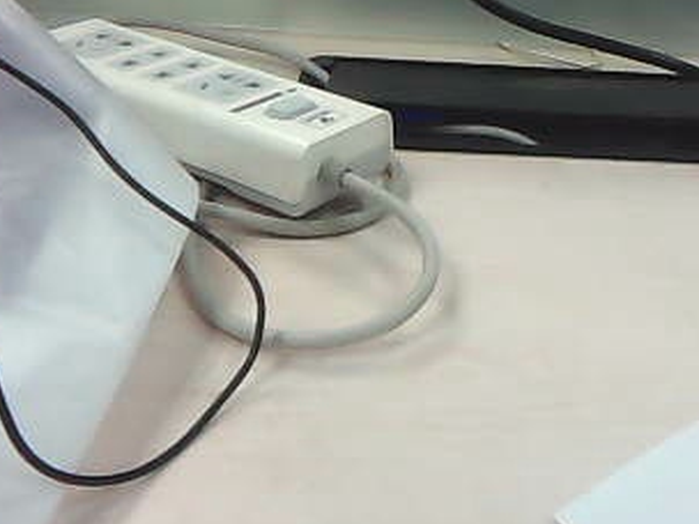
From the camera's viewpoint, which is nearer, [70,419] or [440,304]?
[70,419]

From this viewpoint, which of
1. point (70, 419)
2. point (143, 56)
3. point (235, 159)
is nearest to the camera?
point (70, 419)

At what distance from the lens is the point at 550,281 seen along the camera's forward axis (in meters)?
0.41

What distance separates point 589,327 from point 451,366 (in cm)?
5.9

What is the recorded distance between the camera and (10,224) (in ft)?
1.26

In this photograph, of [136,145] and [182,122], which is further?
[182,122]

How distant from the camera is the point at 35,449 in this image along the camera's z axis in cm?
30.8

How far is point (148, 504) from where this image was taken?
322mm

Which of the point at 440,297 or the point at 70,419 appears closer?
the point at 70,419

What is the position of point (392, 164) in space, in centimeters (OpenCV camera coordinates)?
(2.0, -4.6, 49.5)

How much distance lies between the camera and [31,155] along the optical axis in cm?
40.6

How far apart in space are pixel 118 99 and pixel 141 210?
6.8 cm

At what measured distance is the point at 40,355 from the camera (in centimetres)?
33.5

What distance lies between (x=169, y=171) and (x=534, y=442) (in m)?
0.17

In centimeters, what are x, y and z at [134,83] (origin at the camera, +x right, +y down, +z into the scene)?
(-9.4, -7.9, 47.5)

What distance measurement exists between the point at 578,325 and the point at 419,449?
9.1cm

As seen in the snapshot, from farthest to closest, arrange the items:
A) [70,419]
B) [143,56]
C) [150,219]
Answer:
[143,56]
[150,219]
[70,419]

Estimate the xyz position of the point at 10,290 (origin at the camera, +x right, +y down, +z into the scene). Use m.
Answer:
(-0.108, 0.008, 0.359)

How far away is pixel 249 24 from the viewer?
642 millimetres

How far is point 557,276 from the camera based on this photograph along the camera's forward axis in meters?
0.42

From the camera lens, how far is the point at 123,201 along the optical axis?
383 mm

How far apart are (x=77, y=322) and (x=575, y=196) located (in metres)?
0.23

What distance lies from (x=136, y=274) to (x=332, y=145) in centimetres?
10.3
